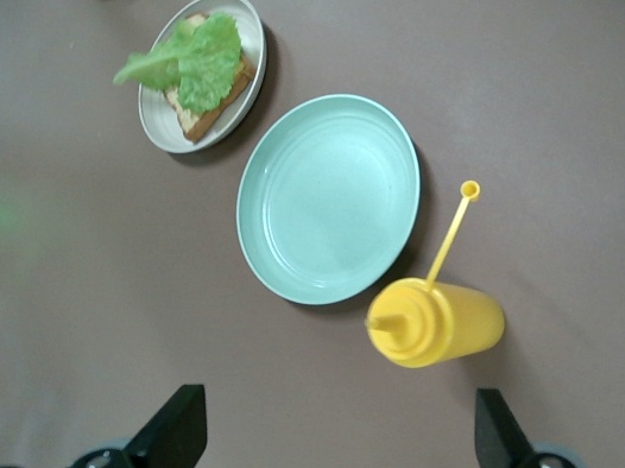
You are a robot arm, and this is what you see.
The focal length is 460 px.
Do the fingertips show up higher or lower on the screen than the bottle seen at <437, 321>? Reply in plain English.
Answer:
The fingertips are lower in the image.
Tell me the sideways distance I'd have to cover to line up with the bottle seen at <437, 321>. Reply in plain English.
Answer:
With respect to the gripper tips, the lateral displacement of the bottle seen at <437, 321> is 4.4 cm to the right.
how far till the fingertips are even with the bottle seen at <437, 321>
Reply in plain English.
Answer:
The forward offset of the bottle seen at <437, 321> from the gripper's fingertips along the gripper's pointing direction is 7.1 cm.
